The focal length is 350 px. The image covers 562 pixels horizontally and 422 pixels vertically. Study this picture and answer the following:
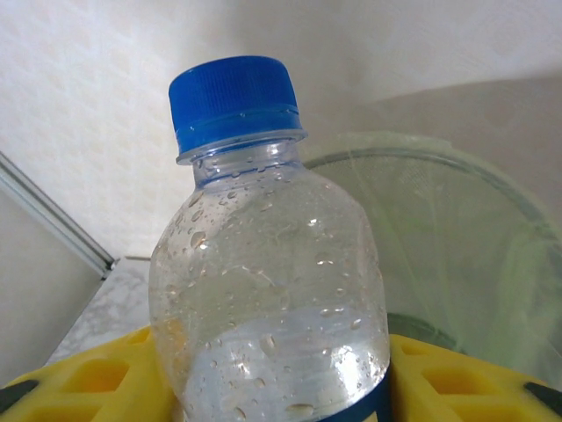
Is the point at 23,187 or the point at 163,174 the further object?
the point at 23,187

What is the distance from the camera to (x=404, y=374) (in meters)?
0.067

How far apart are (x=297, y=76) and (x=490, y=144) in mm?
208

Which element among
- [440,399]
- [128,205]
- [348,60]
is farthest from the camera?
[128,205]

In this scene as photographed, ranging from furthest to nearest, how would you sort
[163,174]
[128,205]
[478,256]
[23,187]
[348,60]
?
[23,187] → [128,205] → [163,174] → [348,60] → [478,256]

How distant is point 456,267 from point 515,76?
0.580 ft

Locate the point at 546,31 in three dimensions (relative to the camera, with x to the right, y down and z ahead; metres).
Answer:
(0.206, -0.141, 0.266)

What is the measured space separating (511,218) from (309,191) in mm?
217

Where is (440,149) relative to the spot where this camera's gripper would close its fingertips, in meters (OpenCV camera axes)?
(0.129, -0.089, 0.186)

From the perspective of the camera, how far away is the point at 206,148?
7.6 cm

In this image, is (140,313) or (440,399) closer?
(440,399)

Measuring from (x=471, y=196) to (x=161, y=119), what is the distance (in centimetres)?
37.1

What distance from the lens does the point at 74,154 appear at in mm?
572

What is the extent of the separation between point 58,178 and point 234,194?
0.712 m

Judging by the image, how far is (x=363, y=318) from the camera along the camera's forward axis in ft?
0.225

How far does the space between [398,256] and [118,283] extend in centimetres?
62.5

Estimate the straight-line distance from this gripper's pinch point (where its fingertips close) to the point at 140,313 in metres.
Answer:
0.664

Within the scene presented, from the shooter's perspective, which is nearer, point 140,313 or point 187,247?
point 187,247

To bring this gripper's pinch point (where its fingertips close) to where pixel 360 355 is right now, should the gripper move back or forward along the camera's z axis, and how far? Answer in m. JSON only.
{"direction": "back", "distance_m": 0.027}

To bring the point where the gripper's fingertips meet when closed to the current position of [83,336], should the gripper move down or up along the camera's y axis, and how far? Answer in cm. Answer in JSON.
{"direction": "down", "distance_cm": 20.9}

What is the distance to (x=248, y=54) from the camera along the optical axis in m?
0.346

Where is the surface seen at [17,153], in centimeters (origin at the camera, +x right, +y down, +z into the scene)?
(-48.6, -11.1, 63.1)

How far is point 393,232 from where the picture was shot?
1.198ft

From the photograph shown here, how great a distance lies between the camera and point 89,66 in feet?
1.372

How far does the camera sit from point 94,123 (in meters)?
0.497

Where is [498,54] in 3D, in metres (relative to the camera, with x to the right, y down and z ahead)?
(0.182, -0.133, 0.287)

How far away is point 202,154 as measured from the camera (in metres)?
0.078
